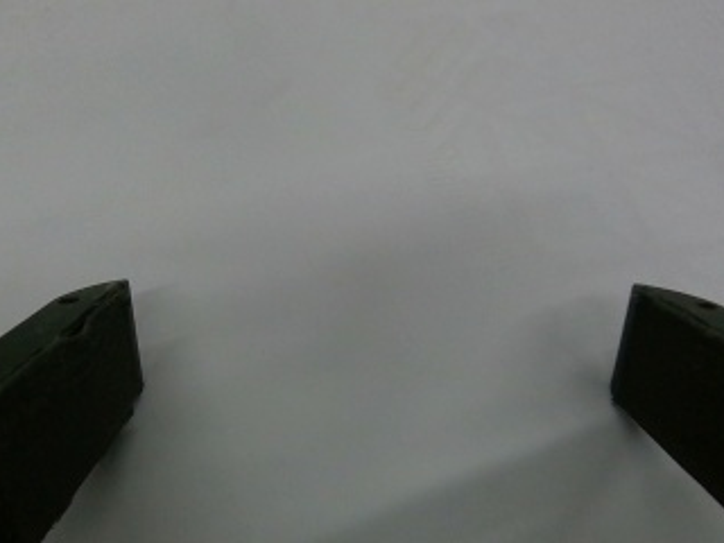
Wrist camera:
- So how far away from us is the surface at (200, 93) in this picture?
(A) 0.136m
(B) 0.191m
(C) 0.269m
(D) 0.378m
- (A) 0.136m
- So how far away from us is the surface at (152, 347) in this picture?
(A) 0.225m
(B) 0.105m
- (B) 0.105m
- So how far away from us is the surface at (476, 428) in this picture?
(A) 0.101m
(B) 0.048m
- (A) 0.101m
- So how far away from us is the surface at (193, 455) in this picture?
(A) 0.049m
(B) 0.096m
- (B) 0.096m
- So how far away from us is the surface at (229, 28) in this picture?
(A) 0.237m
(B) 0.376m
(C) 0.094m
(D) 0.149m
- (D) 0.149m
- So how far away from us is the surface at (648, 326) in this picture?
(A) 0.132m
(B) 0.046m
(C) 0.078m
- (C) 0.078m
